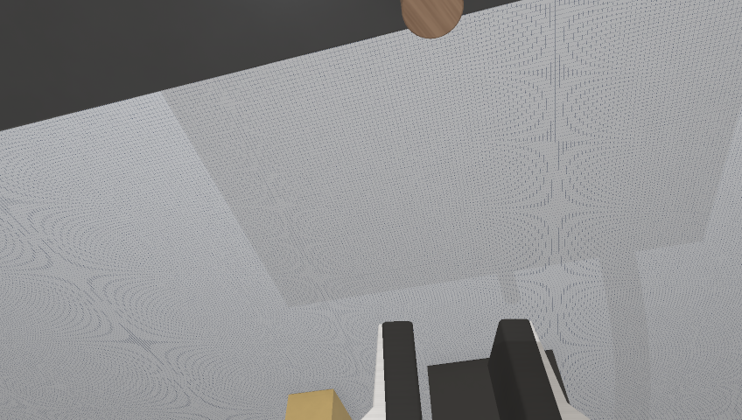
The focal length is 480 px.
How far forward must the end effector still travel before its fingertips draw even with point <94, 74>?
A) 31.9 cm
B) 14.6 cm
C) 9.9 cm
D) 21.6 cm
A) 31.9 cm
Point <350, 9>: still ahead of the fingertips after they advance 10 cm in the direction they face?
A) Yes
B) No
A) Yes
Is point <94, 74> further left than the gripper is?
A) Yes
B) No
A) Yes
How far ahead along the tool axis is point <65, 73> from the TCP?
A) 47.4 cm
B) 104.1 cm
C) 70.2 cm
D) 32.0 cm
D) 32.0 cm
Compute the lateral displacement of point <350, 9> from the center of the fingertips.
A) right by 3.4 cm
B) left by 3.4 cm
B) left by 3.4 cm
